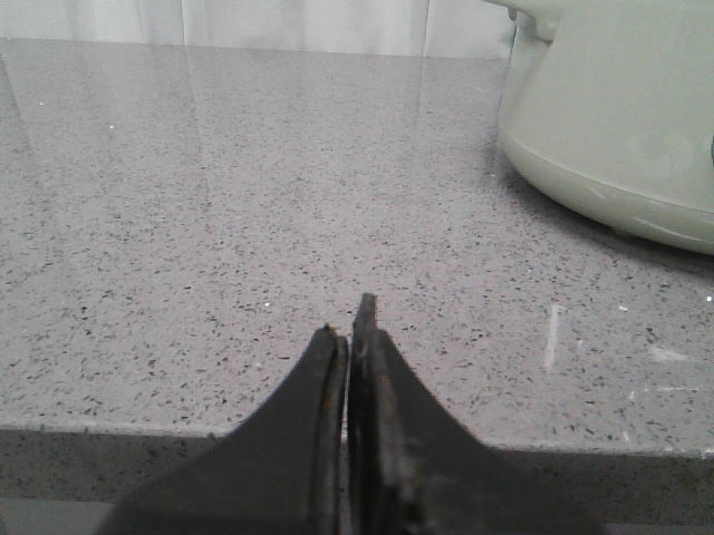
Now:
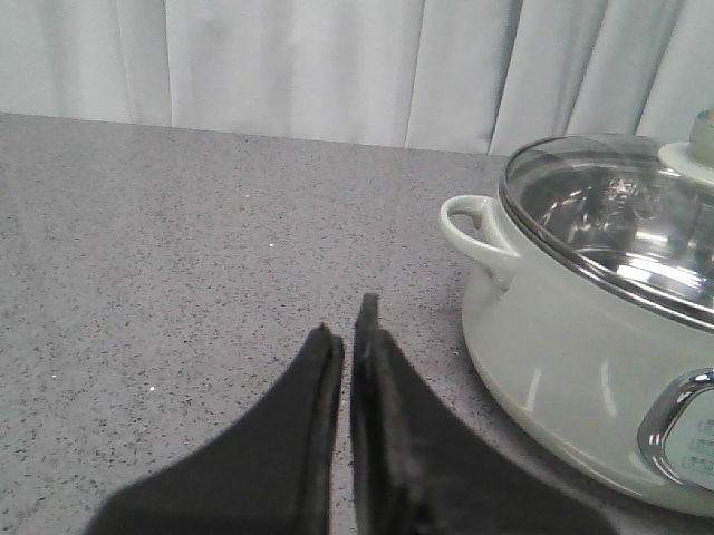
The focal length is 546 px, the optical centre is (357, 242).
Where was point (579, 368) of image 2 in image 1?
[640, 89]
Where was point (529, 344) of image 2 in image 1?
[580, 91]
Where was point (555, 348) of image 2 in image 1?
[610, 78]
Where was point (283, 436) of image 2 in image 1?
on the gripper
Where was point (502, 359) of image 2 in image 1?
[549, 127]
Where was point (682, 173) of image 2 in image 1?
out of view
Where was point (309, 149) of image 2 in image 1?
[325, 58]
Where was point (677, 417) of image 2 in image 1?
out of view
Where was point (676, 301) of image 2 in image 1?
out of view
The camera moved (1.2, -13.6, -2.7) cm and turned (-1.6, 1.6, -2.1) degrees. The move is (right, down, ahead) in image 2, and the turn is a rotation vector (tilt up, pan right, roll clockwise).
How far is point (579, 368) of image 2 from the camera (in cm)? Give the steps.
Same point in image 1: (640, 89)
Lens distortion: small
Corrected for the turn = (640, 89) rotated by (1.6, -1.6, 2.1) degrees = (629, 85)
Parallax in y = 85 - 368 = -283 px
Pixels from centre = 85 - 242 = -157 px
Depth = (focal length * move down - pixels from centre * move ahead) / parallax = (546 * (-13.6) - (-157) * (-2.7)) / (-283) = (-7425.6 - 423.9) / (-283) = -7849.5 / (-283) = 27.7 cm
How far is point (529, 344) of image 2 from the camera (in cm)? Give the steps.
Same point in image 1: (580, 91)
Lens distortion: small
Corrected for the turn = (580, 91) rotated by (1.6, -1.6, 2.1) degrees = (570, 84)
Parallax in y = 84 - 344 = -260 px
Pixels from centre = 84 - 242 = -158 px
Depth = (focal length * move down - pixels from centre * move ahead) / parallax = (546 * (-13.6) - (-158) * (-2.7)) / (-260) = (-7425.6 - 426.6) / (-260) = -7852.2 / (-260) = 30.2 cm
